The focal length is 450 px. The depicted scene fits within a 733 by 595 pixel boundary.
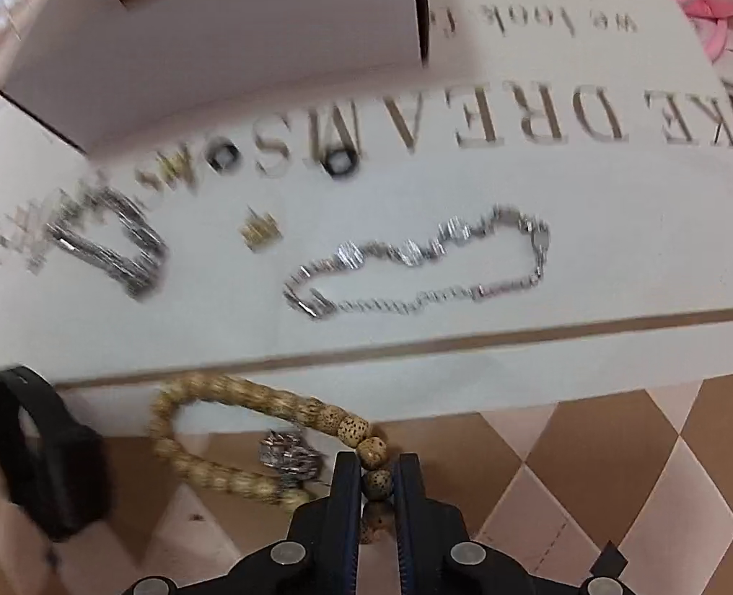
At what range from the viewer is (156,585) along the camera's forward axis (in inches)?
2.24

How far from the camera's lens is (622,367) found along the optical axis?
132 mm

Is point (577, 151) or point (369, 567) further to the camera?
point (577, 151)

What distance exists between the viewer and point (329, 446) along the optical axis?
0.462 feet

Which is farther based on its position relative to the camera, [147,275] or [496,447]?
[147,275]

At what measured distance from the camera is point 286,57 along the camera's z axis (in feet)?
0.536

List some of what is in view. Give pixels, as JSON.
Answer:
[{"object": "wooden bead bracelet", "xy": [229, 393]}, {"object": "thin silver bracelet", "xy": [423, 274]}]

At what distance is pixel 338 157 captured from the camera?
0.166 meters

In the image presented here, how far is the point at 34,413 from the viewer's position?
12.8cm

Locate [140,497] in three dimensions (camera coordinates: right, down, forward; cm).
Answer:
(-9.1, 7.6, 14.7)

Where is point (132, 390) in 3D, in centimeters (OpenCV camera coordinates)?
(-9.4, 3.5, 15.7)

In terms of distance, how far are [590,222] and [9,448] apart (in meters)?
0.255

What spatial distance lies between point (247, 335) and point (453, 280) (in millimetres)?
74

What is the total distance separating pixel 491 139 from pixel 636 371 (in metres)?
0.100

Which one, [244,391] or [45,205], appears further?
[45,205]

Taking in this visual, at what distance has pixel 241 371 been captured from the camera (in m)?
0.152

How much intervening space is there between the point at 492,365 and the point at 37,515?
0.203 metres

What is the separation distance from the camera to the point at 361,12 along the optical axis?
5.59 inches
